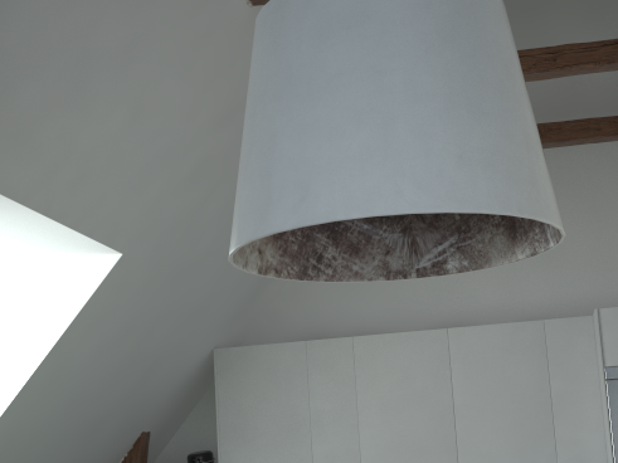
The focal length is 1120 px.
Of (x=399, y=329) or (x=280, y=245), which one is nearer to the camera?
(x=280, y=245)

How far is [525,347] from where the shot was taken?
22.2 feet

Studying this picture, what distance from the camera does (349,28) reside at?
84.1 inches

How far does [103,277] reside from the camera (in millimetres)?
5257

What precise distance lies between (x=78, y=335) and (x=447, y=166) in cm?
367

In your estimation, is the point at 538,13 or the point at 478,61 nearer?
the point at 478,61

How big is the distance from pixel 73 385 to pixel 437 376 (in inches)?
89.4

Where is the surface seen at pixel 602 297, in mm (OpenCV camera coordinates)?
(1920, 431, 7169)

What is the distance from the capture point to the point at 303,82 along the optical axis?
2141 millimetres

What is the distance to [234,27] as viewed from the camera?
15.9 feet

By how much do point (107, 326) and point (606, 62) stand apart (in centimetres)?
285

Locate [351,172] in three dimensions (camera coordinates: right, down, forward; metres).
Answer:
(0.08, -0.11, 2.03)

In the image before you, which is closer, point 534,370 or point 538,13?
point 534,370

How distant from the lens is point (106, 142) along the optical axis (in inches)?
178

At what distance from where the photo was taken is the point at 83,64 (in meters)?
4.07

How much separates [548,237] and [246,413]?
4886mm

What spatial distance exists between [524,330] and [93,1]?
3.79m

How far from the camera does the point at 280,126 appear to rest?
7.05 feet

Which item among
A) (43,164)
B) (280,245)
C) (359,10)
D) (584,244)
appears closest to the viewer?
(359,10)

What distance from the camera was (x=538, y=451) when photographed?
21.7 ft

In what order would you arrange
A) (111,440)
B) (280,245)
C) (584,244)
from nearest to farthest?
(280,245)
(111,440)
(584,244)

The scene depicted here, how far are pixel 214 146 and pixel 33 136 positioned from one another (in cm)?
140

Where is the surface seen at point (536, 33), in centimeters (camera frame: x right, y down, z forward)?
(157, -136, 762)
